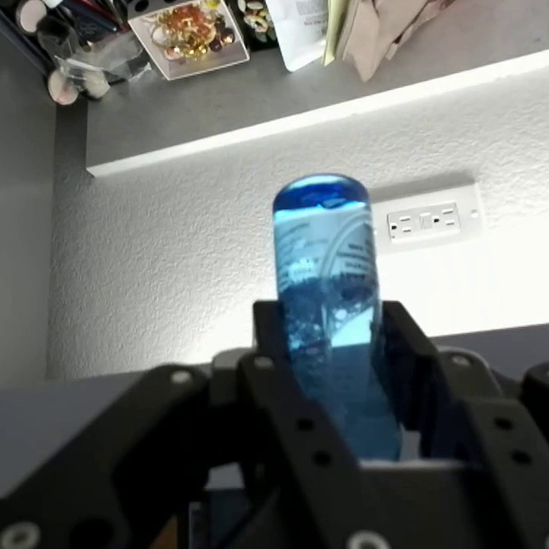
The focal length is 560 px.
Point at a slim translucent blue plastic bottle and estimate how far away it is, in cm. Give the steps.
Pixel: (326, 252)
Opposite edges: (283, 327), (381, 314)
Size in the image = √((381 − 283)² + (327 − 314)²) = 99 px
True size ≈ 2.7 cm
Depth = focal length × true size / size in the image = 560 × 2.7 / 99 = 15.3 cm
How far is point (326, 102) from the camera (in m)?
0.620
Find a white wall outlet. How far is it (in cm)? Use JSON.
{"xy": [424, 224], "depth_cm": 56.5}
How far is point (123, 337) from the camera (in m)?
0.639
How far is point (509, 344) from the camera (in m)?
0.226
